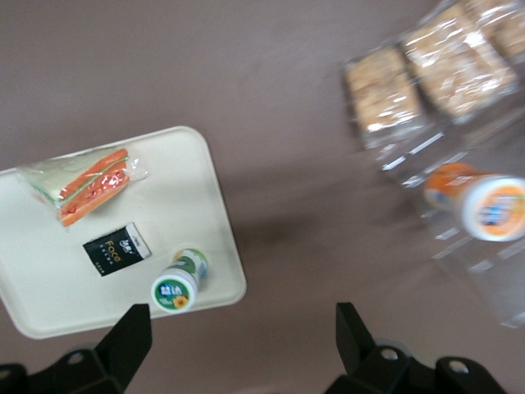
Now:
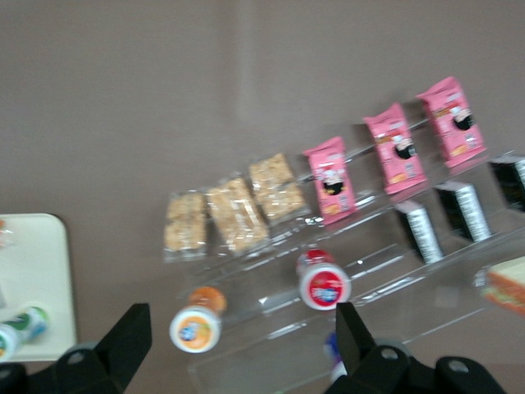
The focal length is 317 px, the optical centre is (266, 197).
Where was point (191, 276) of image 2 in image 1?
[379, 171]
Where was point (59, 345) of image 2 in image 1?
[226, 288]
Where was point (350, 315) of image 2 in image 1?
on the gripper
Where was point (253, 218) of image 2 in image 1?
[488, 58]
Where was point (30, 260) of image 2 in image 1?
[170, 194]
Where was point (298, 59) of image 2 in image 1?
out of view
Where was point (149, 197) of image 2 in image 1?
[310, 75]
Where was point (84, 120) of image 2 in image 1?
out of view
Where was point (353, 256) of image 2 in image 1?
out of view
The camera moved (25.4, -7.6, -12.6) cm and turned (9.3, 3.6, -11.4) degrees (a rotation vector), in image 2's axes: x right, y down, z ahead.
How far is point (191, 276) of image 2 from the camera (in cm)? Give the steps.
In image 1: (379, 171)
Lens distortion: small
With the camera's turn undone = (379, 171) rotated by (-9.3, -3.6, 11.4) degrees = (355, 243)
Disparity in x = 355 - 191 = 164 px
Pixels from centre = 355 - 266 = 89 px
Depth = (focal length · move right - pixels from centre · move ahead) / disparity = (317 · 25.4 - 89 · (-12.6)) / 164 = (8051.8 - (-1121.4)) / 164 = 9173.2 / 164 = 55.9 cm
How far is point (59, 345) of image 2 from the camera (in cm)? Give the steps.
In image 1: (226, 288)
Lens distortion: small
With the camera's turn undone = (226, 288) rotated by (-9.3, -3.6, 11.4) degrees = (179, 335)
Disparity in x = 179 - 59 = 120 px
Pixels from centre = 179 - 266 = -87 px
Depth = (focal length · move right - pixels from centre · move ahead) / disparity = (317 · 25.4 - (-87) · (-12.6)) / 120 = (8051.8 - 1096.2) / 120 = 6955.6 / 120 = 58.0 cm
